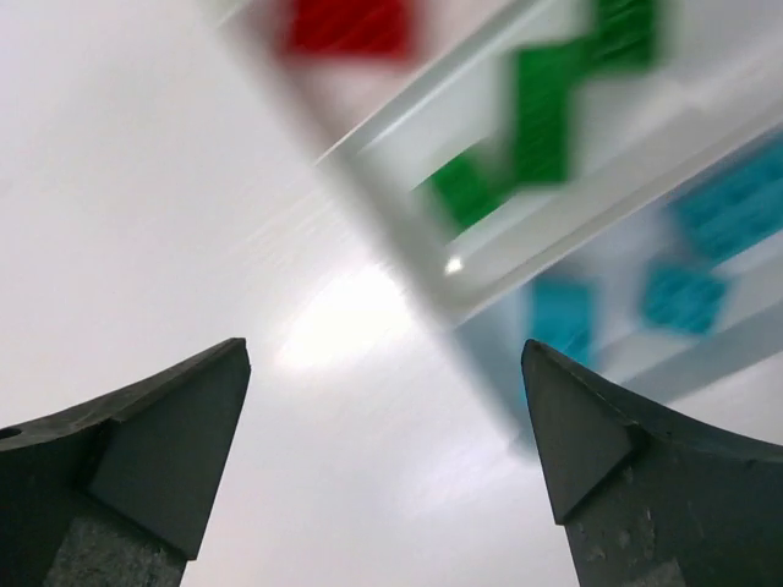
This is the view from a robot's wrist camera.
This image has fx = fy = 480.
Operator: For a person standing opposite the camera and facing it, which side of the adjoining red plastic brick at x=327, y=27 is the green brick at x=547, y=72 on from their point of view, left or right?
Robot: left
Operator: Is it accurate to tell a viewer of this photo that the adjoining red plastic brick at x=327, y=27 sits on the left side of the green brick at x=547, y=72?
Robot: yes
